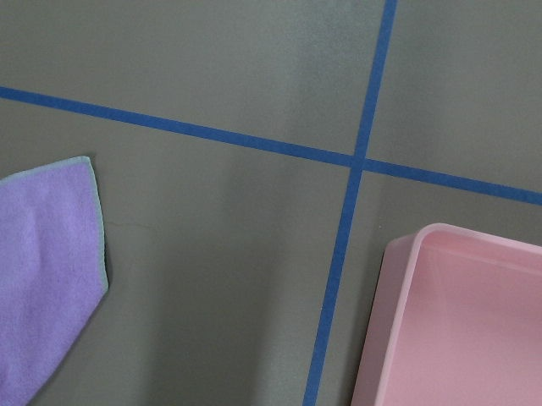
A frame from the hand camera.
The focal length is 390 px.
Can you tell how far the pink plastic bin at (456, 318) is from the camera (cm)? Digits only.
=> 30.7
